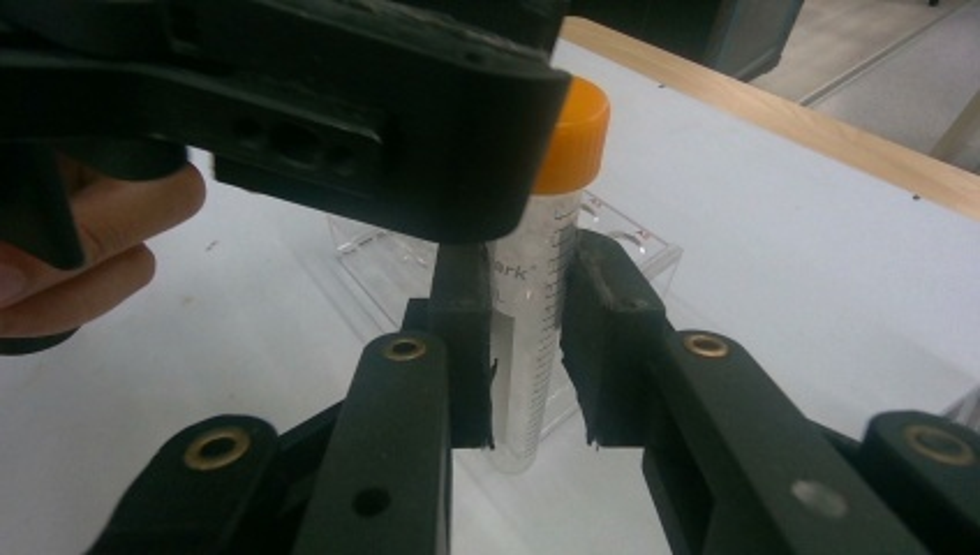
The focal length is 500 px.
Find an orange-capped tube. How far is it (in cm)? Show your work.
Location: (532, 253)
Endpoints: (494, 264), (562, 278)
Size in pixels = √((562 − 494)² + (278 − 264)²) = 69 px
Real size ≈ 1.2 cm
Distance = focal length × real size ÷ size in pixels = 500 × 1.2 ÷ 69 = 8.7 cm
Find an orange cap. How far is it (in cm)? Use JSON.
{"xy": [567, 167], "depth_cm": 6.9}
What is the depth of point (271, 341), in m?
0.243
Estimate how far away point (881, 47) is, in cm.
218.1
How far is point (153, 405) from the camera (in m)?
0.218
